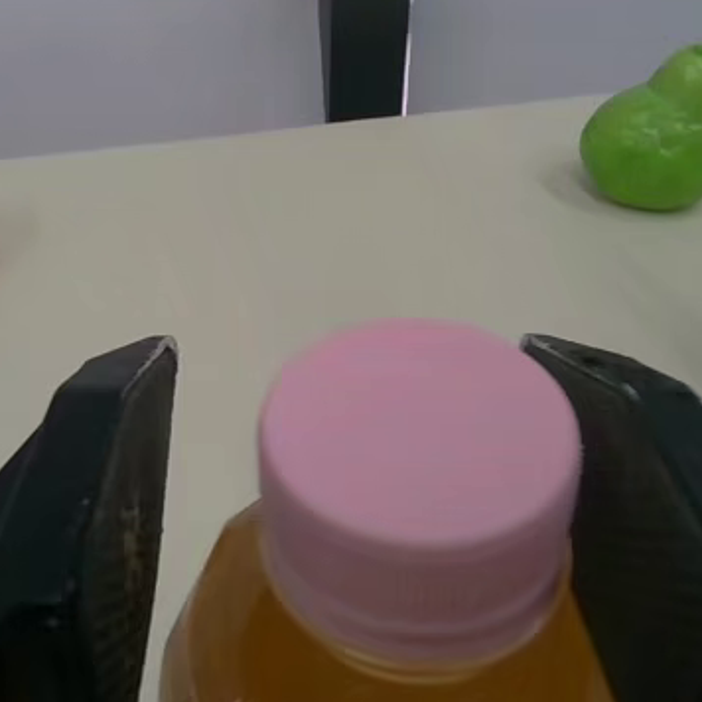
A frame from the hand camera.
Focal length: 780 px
<question>Is `depth(the green pear-shaped toy) - depth(the bottle @ <381, 612>)` negative or positive?</question>
<answer>positive</answer>
<question>At the same distance, could all of the green pear-shaped toy be captured in a frame sized to just contain the pink cap @ <421, 444>?</question>
<answer>no</answer>
<question>Would moving the green pear-shaped toy rightward in the camera view bring it horizontally closer to the pink cap @ <421, 444>?</question>
<answer>no</answer>
<question>If the green pear-shaped toy were moved to exactly where the pink cap @ <421, 444> is, would it look bigger in the photo?</question>
<answer>yes</answer>
<question>Passing an item from the spot of the green pear-shaped toy to the spot of the bottle @ <381, 612>, which image direction does it move: right or left?</question>
<answer>left</answer>
